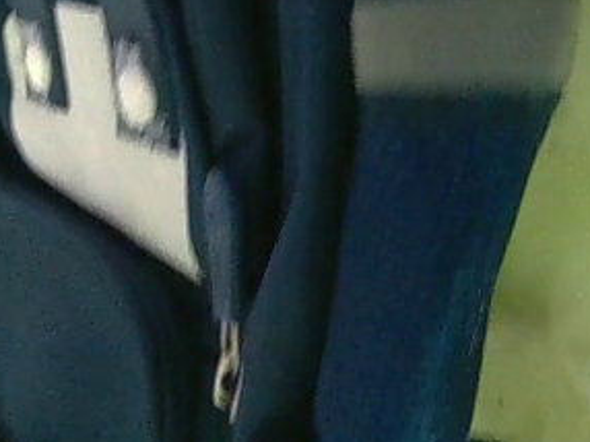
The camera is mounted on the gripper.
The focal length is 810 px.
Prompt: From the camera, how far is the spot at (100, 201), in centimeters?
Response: 20.6 cm

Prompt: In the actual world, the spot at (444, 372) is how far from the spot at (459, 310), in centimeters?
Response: 1.1 cm

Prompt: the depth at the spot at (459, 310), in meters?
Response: 0.117 m

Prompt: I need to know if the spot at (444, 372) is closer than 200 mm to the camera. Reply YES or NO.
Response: YES

